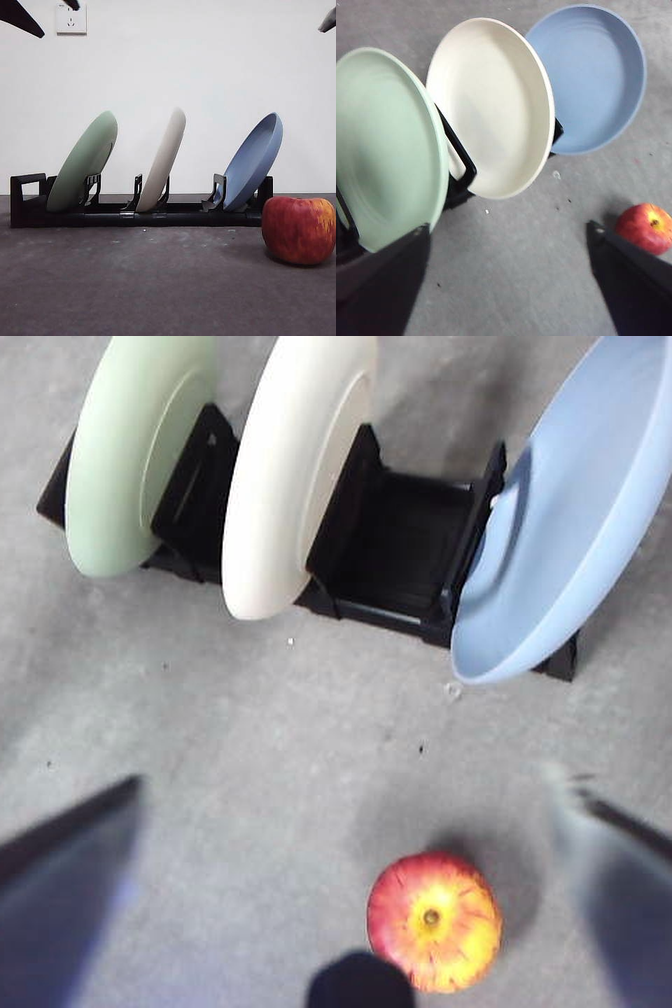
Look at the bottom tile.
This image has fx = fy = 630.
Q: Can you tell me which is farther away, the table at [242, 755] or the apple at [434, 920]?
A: The table is the more distant one.
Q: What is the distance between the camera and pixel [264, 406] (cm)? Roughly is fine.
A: Approximately 29cm.
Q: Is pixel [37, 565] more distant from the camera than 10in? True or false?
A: true
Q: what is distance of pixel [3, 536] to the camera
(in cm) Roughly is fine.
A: Maybe 61cm.
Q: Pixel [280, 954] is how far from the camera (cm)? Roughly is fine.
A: Estimated at 40cm.
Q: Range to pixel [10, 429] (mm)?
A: Somewhere near 653mm.
